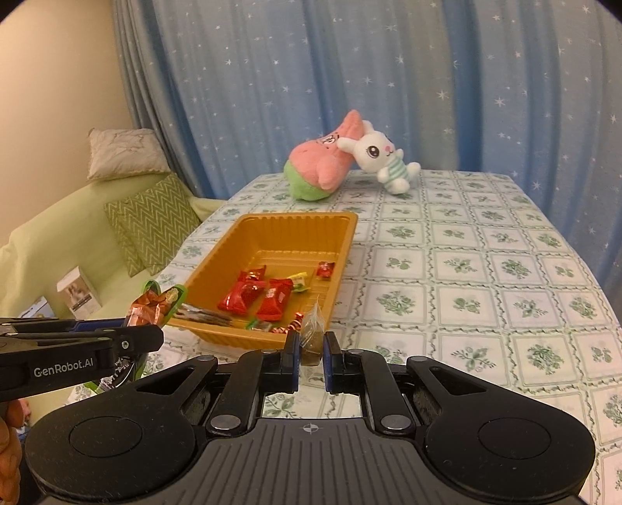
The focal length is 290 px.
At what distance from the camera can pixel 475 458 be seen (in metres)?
0.040

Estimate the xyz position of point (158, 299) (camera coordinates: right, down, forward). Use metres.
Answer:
(-0.119, 0.024, 0.206)

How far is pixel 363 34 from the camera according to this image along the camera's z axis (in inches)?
26.47

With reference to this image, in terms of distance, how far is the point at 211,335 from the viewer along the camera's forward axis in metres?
0.343

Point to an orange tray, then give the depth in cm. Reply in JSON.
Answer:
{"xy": [342, 253], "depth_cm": 38.5}

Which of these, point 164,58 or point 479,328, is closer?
point 479,328

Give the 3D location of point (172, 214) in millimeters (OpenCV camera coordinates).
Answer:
(-655, -256, 1253)

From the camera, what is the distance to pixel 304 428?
55 mm

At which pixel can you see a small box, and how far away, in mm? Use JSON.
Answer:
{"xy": [80, 291], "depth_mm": 934}

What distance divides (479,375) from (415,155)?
761 millimetres

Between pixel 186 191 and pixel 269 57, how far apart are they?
34.71 inches

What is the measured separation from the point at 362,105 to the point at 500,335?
2.662ft

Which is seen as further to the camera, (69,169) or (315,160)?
(69,169)

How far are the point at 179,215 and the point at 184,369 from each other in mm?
1365

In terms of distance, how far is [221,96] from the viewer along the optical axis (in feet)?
3.561

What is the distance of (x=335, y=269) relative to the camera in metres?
0.359

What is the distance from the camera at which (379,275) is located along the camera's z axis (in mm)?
435

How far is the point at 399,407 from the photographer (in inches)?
2.42

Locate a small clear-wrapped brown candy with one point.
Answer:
(313, 330)
